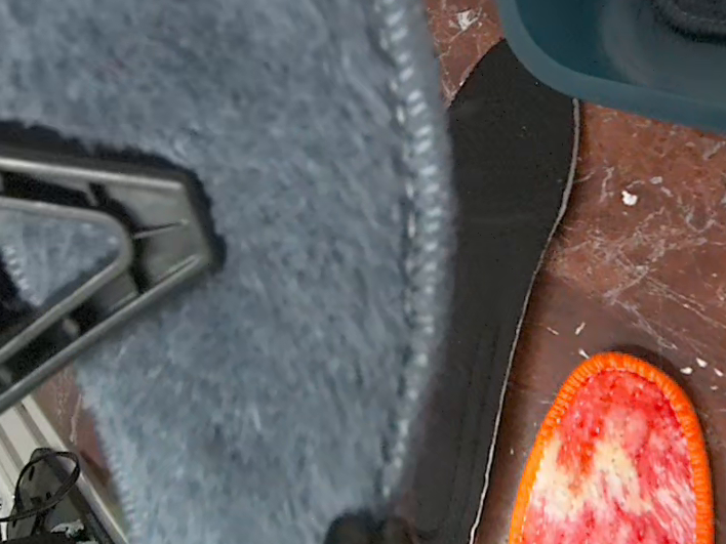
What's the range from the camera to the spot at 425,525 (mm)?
About 327 mm
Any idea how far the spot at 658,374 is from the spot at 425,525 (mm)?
About 122 mm
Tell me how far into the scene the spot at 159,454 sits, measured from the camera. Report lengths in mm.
About 138 mm
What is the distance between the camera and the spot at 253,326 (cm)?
About 10.8 cm
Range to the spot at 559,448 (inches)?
About 11.4 in
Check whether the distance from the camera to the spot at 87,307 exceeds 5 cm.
Yes
